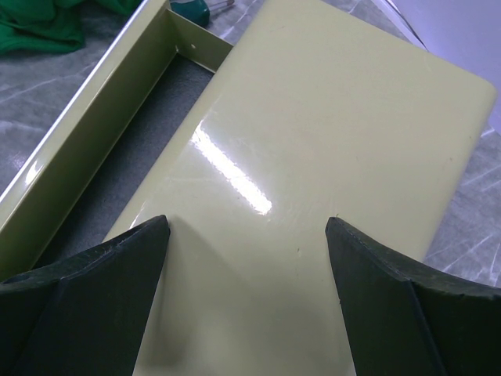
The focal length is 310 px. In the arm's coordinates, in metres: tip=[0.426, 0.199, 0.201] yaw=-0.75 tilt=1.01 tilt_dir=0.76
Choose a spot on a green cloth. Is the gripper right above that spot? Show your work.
Green cloth: at (39, 25)
Where the gripper would land: (245, 224)
Offset right in the picture ≈ -0.213 m
Offset up in the picture ≈ 0.211 m
Picture right, in the arm's axes = (cos(yaw), sin(yaw)) = (cos(-0.75), sin(-0.75)) = (0.732, -0.682)
Picture up, in the arm's axes = (-sin(yaw), cos(yaw)) = (0.682, 0.732)
Move = offset right · picture right + offset up · picture up = -0.213 · (0.732, -0.682) + 0.211 · (0.682, 0.732) = (-0.012, 0.300) m
Goal = tip + move = (0.426, 0.199) + (-0.012, 0.300) = (0.414, 0.499) m
Length of the move = √((-0.012)² + 0.300²) = 0.300 m
Lined up (within 0.02 m)? 0.300 ≥ 0.02, so no
